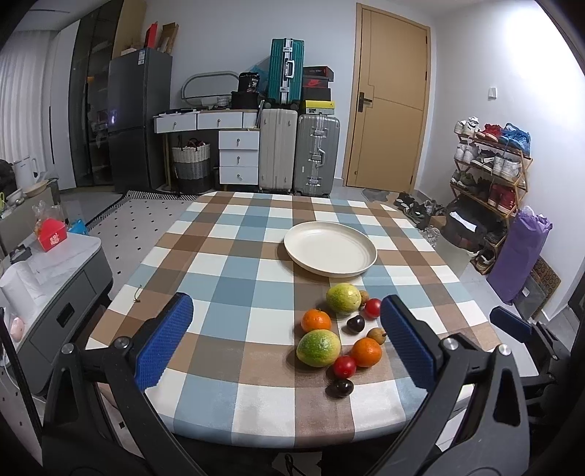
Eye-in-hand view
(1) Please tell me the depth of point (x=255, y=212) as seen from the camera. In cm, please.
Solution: Approx. 71.6 cm
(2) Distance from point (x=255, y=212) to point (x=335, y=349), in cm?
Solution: Approx. 52.7 cm
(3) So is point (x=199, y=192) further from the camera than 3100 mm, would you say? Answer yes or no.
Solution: No
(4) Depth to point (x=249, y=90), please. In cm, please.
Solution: Approx. 189.7 cm
